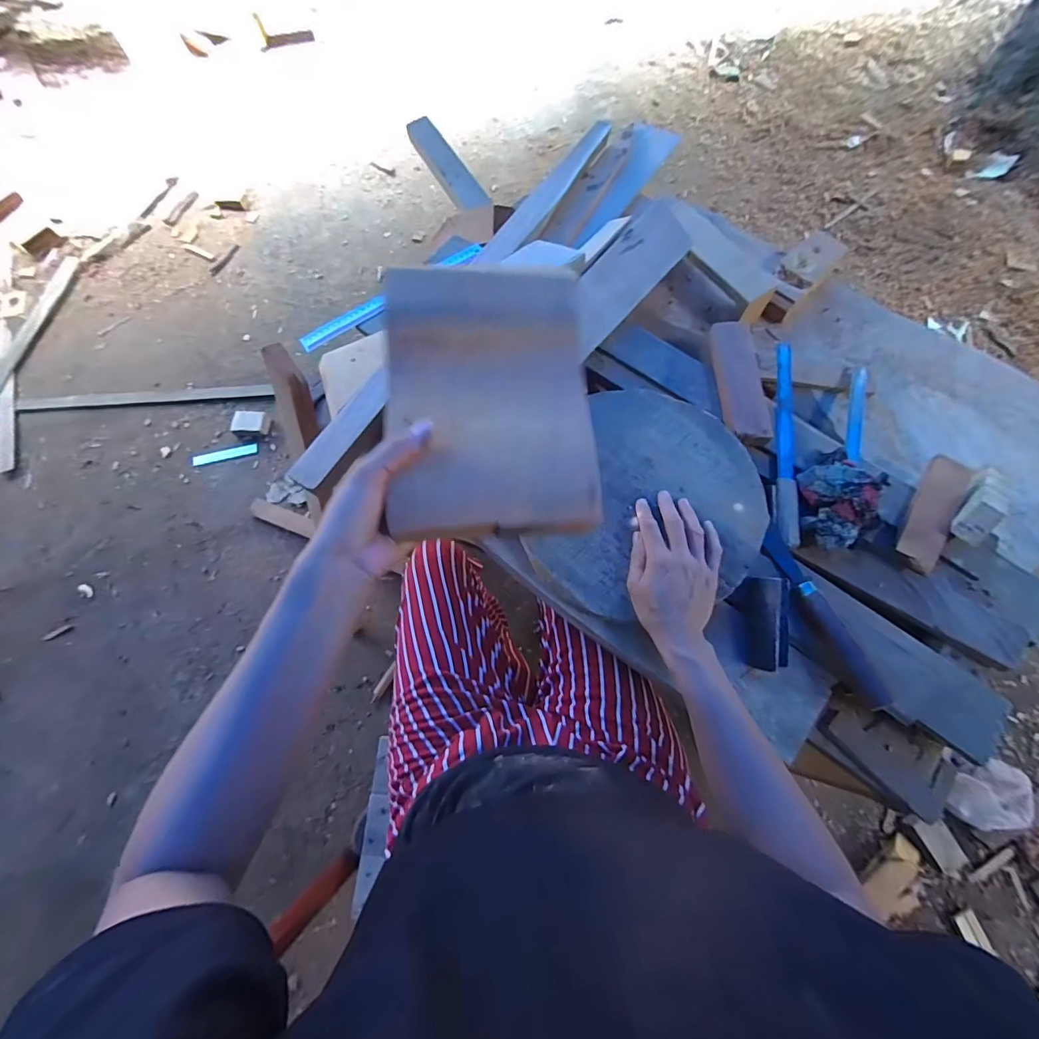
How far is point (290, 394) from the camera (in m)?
0.634
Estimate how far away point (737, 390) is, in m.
0.586
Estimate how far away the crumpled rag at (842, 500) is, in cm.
53.2
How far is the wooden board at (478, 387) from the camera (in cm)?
35.8
